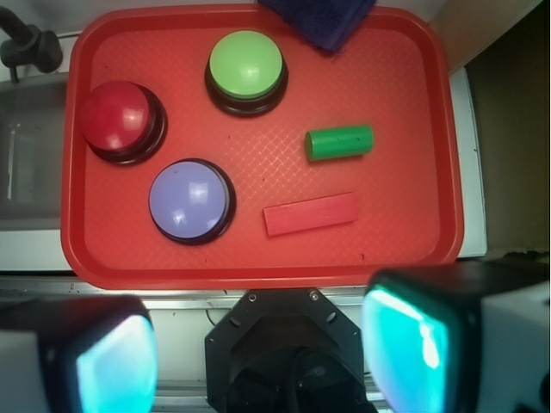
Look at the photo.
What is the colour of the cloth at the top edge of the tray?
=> Dark blue.
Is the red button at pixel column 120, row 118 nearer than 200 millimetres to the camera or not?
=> no
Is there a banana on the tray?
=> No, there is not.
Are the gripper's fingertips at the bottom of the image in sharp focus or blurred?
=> They are blurred.
